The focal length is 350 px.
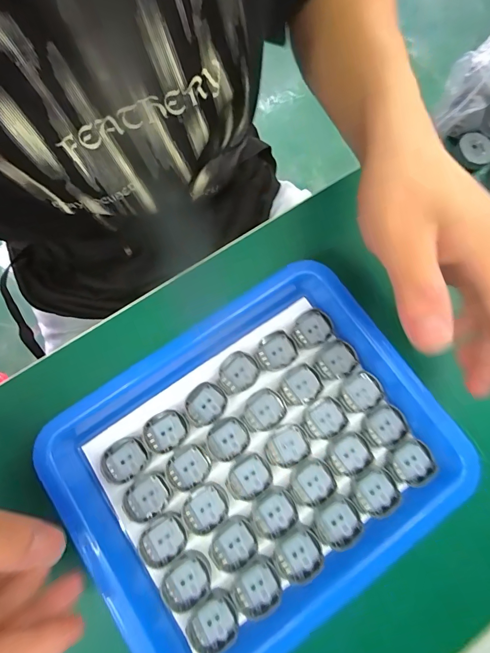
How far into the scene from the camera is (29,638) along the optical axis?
150 mm

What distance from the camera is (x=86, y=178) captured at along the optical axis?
22.8 cm

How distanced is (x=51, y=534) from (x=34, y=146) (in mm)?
205

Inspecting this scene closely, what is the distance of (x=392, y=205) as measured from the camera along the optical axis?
165mm

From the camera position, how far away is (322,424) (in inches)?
8.95

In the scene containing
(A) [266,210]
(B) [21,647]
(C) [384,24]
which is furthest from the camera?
(A) [266,210]

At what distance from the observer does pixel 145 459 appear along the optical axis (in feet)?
0.73

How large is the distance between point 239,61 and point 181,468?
257 mm

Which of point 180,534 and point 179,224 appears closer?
point 180,534

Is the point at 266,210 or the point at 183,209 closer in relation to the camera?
the point at 183,209

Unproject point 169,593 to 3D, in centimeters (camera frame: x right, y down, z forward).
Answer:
(-4.3, 15.3, 20.2)

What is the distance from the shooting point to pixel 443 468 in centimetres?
21.5

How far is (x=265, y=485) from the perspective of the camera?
0.713 ft

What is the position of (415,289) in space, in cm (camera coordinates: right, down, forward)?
(7.7, -1.7, 15.9)

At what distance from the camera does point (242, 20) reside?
0.665 feet

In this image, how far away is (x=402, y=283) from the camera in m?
0.16

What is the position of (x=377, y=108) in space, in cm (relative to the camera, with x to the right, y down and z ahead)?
(7.2, -11.9, 19.2)

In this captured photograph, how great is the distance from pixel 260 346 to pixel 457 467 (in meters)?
0.14

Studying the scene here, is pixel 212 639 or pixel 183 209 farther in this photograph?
pixel 183 209

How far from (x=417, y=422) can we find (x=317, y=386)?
6.6cm

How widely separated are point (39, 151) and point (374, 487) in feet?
0.92

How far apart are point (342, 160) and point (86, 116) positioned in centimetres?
101.1

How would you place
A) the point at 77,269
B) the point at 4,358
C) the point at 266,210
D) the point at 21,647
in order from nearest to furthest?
the point at 21,647 → the point at 77,269 → the point at 266,210 → the point at 4,358
